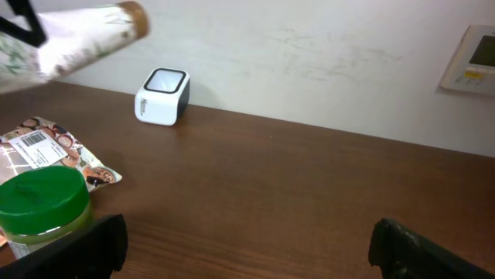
Toward the ribbed green lid, the white barcode label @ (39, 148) must move in the image in this vertical direction: down.
to line up with the gripper, the white barcode label should go in the frame to the right.
Along the camera's depth axis, the white barcode label relative to the ribbed green lid is farther.
To line up with the gripper, the ribbed green lid must be moved to the right in this image.
